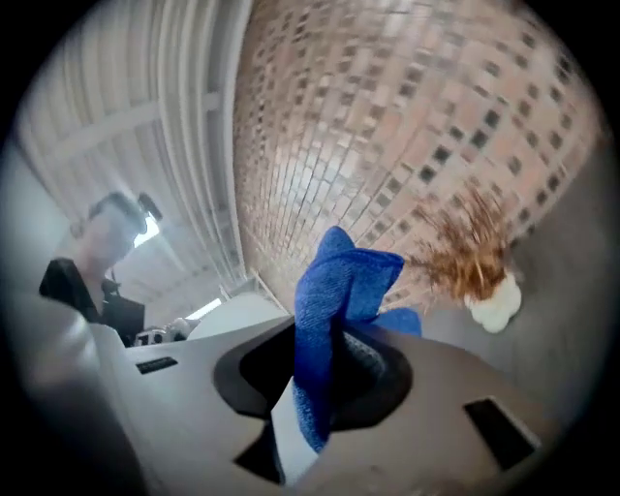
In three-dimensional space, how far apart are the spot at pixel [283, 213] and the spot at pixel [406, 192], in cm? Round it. Approx. 77 centimetres.
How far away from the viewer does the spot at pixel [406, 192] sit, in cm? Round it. Approx. 43 centimetres.
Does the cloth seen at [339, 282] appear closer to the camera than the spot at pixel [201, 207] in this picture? Yes.
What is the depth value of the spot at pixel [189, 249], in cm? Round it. Approx. 218 centimetres.
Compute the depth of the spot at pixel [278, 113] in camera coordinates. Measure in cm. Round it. Approx. 59 centimetres.
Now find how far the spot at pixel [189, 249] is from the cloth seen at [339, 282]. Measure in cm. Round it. Approx. 303 centimetres.
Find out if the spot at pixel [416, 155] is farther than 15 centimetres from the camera Yes.
